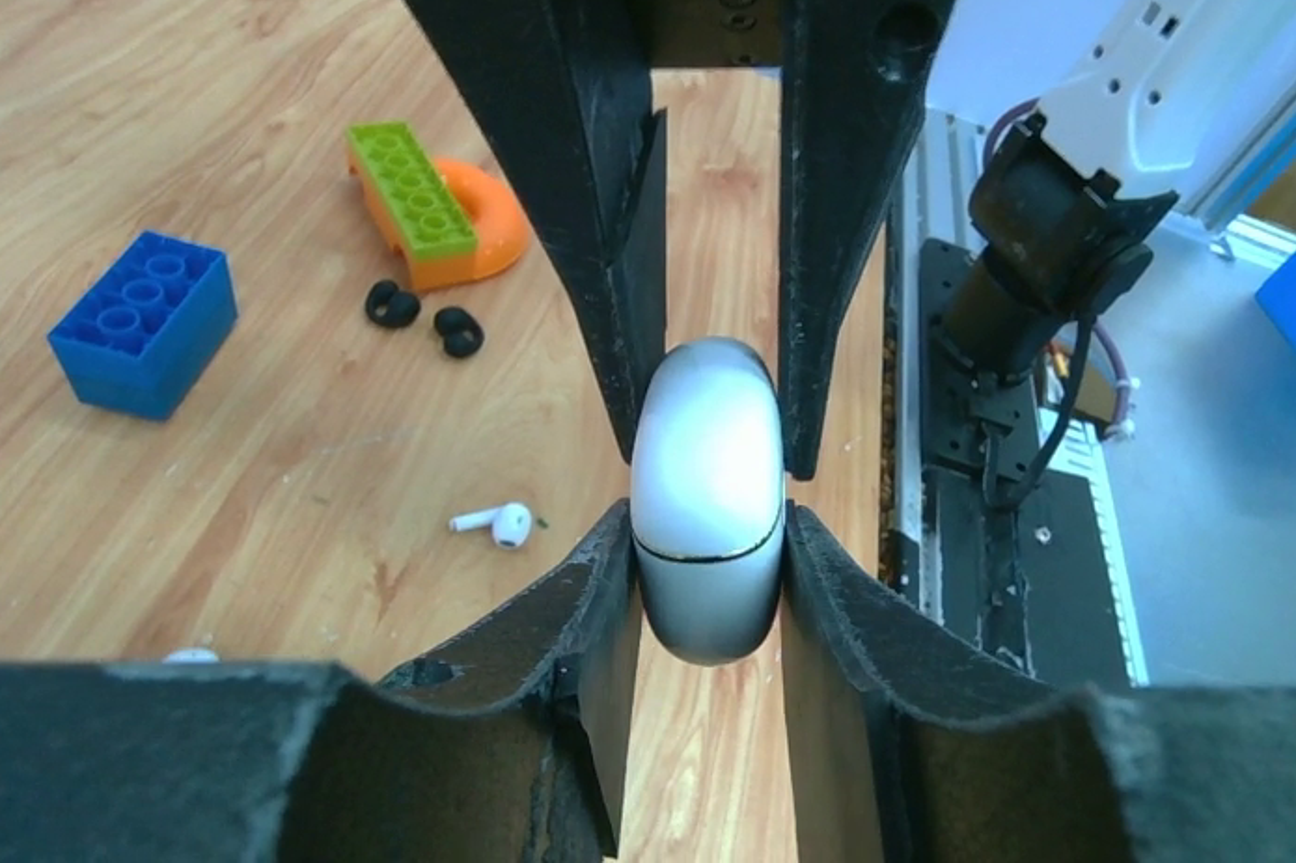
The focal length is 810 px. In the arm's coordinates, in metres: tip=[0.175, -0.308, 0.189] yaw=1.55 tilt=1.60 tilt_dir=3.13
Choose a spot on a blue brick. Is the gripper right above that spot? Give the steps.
Blue brick: at (138, 336)
Going straight down, the gripper lands at: (713, 517)
Gap right in the picture ≈ -0.189 m
Gap up in the picture ≈ 0.135 m
Picture right, in the arm's axes = (cos(yaw), sin(yaw)) = (cos(1.55), sin(1.55)) = (0.021, 1.000)
Picture up, in the arm's axes = (-sin(yaw), cos(yaw)) = (-1.000, 0.021)
Move = gap right × picture right + gap up × picture up = -0.189 × (0.021, 1.000) + 0.135 × (-1.000, 0.021) = (-0.139, -0.186) m
Target = tip + move = (0.175, -0.308) + (-0.139, -0.186) = (0.036, -0.494) m
Distance to move = √((-0.139)² + (-0.186)²) = 0.232 m
Lined up (within 0.02 m)? 0.232 ≥ 0.02, so no
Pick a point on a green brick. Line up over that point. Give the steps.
Green brick: at (418, 200)
Going straight down, the gripper lands at: (713, 517)
Gap right in the picture ≈ -0.117 m
Gap up in the picture ≈ 0.261 m
Picture right, in the arm's axes = (cos(yaw), sin(yaw)) = (cos(1.55), sin(1.55)) = (0.021, 1.000)
Picture up, in the arm's axes = (-sin(yaw), cos(yaw)) = (-1.000, 0.021)
Move = gap right × picture right + gap up × picture up = -0.117 × (0.021, 1.000) + 0.261 × (-1.000, 0.021) = (-0.263, -0.112) m
Target = tip + move = (0.175, -0.308) + (-0.263, -0.112) = (-0.088, -0.420) m
Distance to move = √((-0.263)² + (-0.112)²) = 0.286 m
Lined up already (within 0.02 m)? 0.286 ≥ 0.02, so no
